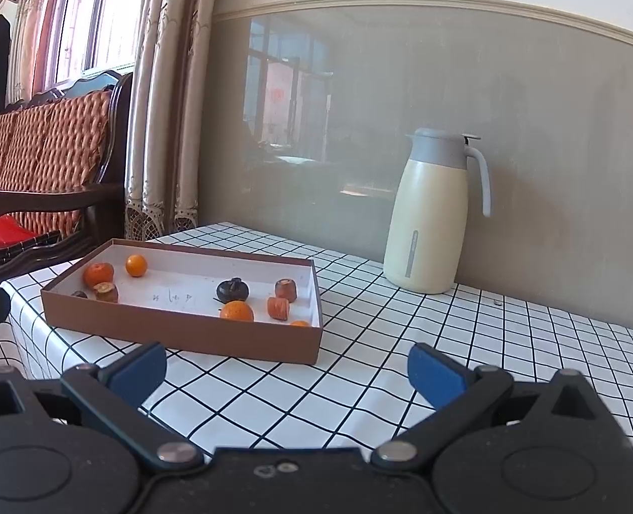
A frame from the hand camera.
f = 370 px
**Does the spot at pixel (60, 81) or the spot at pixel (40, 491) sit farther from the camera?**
spot at pixel (60, 81)

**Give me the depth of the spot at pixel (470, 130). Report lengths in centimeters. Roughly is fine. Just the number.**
65

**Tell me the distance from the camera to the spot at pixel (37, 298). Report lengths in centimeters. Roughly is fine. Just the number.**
42

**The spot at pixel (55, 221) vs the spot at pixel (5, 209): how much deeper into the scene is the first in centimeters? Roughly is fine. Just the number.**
35

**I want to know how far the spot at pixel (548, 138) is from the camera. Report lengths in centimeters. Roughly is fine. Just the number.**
58

